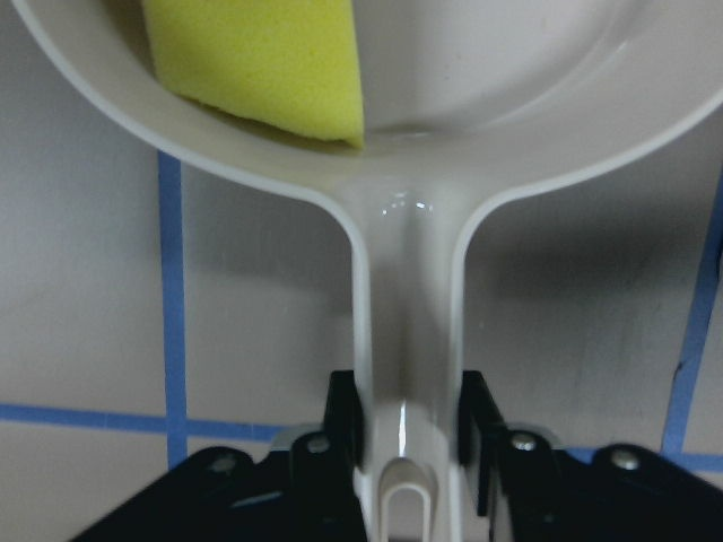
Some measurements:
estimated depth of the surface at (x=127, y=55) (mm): 156
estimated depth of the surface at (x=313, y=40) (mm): 173
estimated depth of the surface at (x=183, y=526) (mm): 88
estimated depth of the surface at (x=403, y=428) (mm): 156
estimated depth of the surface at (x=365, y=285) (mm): 140
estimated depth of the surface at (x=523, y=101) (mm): 189
